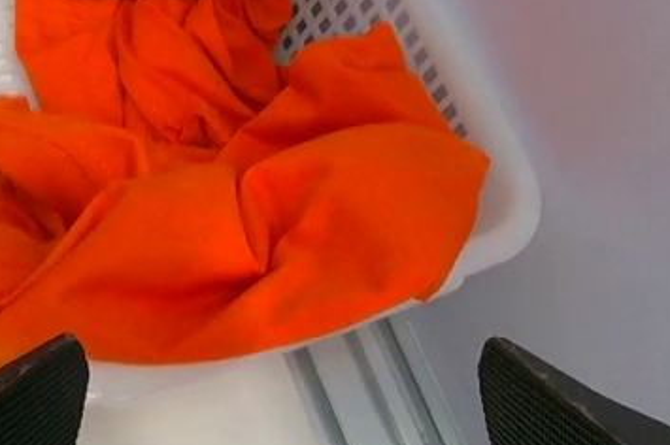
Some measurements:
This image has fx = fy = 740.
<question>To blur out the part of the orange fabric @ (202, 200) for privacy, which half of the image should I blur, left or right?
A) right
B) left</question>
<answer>B</answer>
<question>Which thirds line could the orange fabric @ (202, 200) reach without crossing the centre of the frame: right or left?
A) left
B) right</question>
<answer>A</answer>
